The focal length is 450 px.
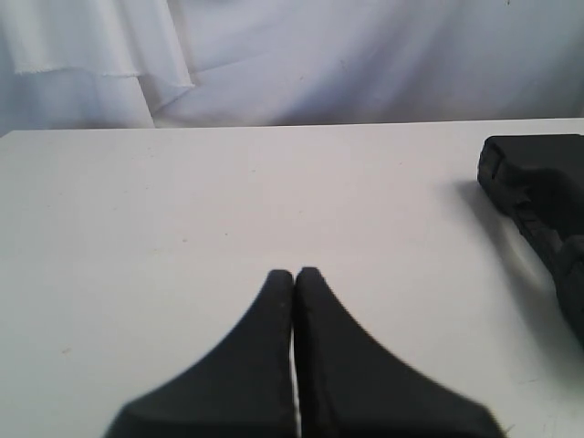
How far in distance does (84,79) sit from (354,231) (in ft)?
1.96

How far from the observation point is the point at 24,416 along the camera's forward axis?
0.985 ft

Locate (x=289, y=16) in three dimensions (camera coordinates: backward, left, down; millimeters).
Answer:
(-759, 1, -306)

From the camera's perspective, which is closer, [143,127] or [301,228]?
[301,228]

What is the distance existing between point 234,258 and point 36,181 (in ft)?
1.08

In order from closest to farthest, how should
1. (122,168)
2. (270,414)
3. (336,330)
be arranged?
(270,414)
(336,330)
(122,168)

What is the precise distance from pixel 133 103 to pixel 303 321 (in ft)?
2.58

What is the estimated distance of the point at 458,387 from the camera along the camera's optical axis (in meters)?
0.30

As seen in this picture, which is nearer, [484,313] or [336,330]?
[336,330]

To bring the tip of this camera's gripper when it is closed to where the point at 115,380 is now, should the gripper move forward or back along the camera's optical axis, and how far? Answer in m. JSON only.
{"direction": "forward", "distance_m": 0.200}

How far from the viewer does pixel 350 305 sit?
36.7 cm

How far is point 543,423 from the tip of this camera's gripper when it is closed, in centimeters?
24.1

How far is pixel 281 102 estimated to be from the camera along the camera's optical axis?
2.742 feet

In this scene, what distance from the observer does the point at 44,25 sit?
745 millimetres

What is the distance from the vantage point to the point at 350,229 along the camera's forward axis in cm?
45.6

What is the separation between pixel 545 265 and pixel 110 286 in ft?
1.21

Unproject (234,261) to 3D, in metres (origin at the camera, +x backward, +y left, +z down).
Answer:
(-0.423, 0.053, 0.059)

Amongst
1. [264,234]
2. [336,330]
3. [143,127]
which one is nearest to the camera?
[336,330]

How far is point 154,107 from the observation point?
0.86 metres

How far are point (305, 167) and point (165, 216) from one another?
0.613ft

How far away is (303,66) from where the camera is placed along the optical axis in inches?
31.43

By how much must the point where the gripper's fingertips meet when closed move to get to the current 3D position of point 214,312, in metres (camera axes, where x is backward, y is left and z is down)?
(-0.250, 0.064, 0.061)

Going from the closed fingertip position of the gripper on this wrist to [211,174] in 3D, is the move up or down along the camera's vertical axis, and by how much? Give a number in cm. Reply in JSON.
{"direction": "up", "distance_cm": 6.3}

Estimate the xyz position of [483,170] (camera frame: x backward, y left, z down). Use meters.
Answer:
(-0.492, -0.210, -0.031)

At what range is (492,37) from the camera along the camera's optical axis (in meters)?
0.77

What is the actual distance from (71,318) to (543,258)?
38.9 centimetres

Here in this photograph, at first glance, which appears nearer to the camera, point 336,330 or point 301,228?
point 336,330
